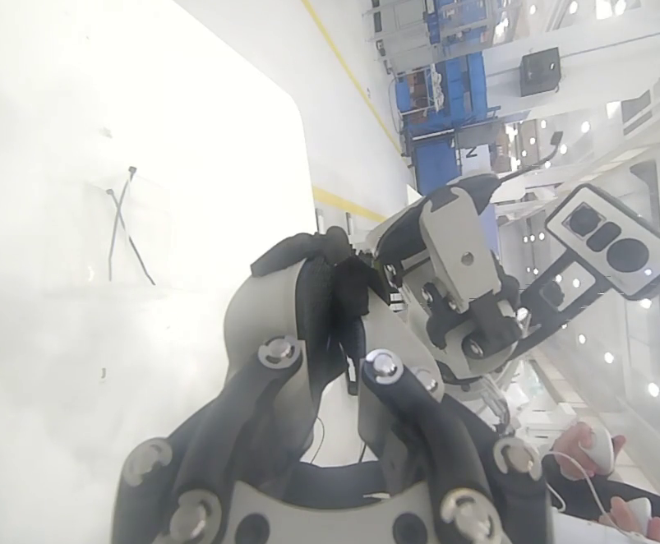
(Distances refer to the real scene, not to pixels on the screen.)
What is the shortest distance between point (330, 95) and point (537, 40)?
3.55 metres

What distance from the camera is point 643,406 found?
5.15 metres

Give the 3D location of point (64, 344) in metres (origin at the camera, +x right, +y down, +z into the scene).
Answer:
(-0.197, 0.054, 0.280)

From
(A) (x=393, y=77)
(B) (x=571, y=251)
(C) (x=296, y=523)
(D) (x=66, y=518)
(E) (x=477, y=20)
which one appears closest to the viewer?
(C) (x=296, y=523)

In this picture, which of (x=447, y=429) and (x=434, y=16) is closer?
(x=447, y=429)

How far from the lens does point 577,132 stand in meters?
5.78

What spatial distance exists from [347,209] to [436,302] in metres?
3.06

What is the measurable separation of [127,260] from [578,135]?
23.652 ft

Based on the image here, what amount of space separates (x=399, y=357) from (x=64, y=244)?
29.7cm

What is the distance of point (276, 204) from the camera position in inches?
24.73

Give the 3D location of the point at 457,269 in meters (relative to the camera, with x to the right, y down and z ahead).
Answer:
(0.055, -0.001, 0.154)

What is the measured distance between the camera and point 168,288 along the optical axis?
0.38 meters

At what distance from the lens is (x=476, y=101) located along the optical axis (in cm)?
521.5

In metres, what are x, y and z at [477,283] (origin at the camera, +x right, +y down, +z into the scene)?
(0.065, 0.005, 0.156)

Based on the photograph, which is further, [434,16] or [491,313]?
[434,16]

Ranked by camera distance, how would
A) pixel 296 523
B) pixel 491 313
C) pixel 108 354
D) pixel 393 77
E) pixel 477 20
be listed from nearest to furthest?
pixel 296 523, pixel 491 313, pixel 108 354, pixel 477 20, pixel 393 77

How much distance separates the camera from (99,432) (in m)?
0.30

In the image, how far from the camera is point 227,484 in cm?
6.7

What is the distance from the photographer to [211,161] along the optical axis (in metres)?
0.47

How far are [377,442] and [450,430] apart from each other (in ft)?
0.07

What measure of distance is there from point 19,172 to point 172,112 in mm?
191

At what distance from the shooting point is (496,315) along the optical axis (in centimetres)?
16.6

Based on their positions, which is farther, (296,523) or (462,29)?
(462,29)
